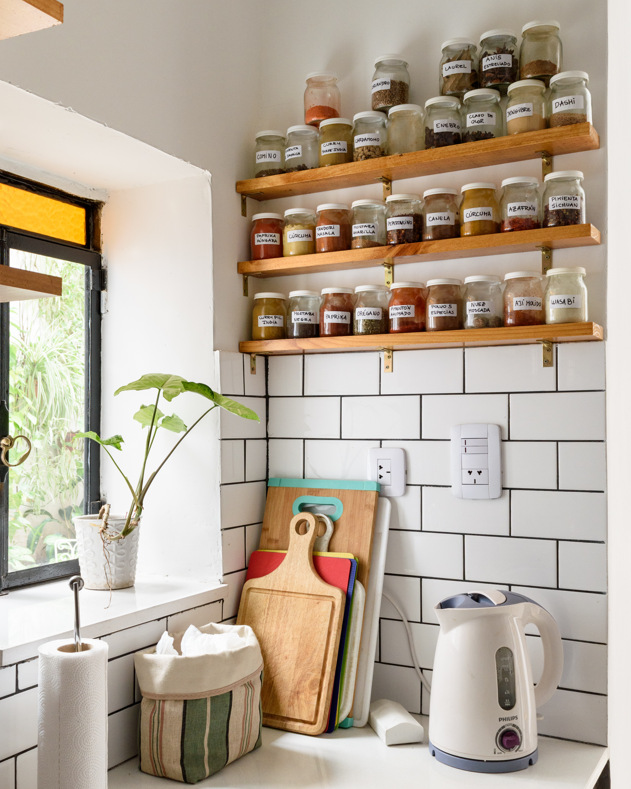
Could a parallel gripper set to 0.4 feet close around the white light switch plate at x=475, y=461?
yes
Could a parallel gripper set to 0.76 feet close around the white textured ceramic planter at x=114, y=550?
yes
Could a parallel gripper set to 1 foot close around the electric kettle at x=489, y=681?
yes
